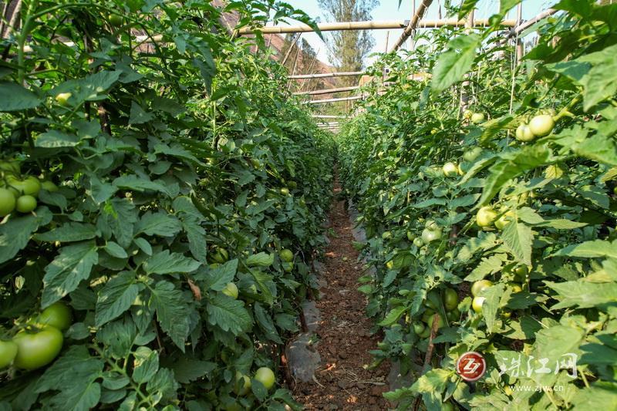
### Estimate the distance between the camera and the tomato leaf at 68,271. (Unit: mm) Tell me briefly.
Depth: 502 mm.

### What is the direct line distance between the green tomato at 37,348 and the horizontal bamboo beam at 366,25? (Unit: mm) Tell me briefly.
It's about 2555 mm.

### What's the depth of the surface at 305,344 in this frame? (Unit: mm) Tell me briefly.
Close to 1248 mm.

